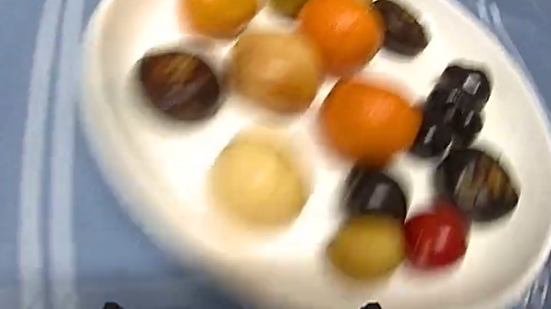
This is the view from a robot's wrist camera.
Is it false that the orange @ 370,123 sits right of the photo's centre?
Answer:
no
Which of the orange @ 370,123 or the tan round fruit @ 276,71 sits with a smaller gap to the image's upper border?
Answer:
the tan round fruit
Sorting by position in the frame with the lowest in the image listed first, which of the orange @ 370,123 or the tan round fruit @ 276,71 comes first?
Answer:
the orange
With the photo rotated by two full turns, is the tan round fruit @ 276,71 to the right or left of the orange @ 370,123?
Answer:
left
